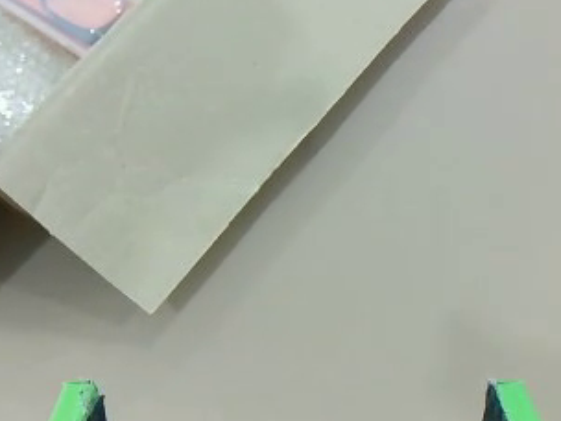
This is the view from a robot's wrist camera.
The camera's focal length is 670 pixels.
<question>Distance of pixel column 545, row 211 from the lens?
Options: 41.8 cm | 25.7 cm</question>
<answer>41.8 cm</answer>
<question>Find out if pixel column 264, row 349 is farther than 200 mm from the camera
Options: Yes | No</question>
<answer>Yes</answer>
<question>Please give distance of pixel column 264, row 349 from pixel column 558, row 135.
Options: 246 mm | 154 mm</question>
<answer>246 mm</answer>
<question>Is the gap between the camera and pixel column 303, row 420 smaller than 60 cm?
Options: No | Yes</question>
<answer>Yes</answer>
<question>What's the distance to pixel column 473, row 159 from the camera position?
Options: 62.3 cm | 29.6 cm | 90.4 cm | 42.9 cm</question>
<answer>42.9 cm</answer>
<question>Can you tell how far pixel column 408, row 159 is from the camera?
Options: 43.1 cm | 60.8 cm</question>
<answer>43.1 cm</answer>
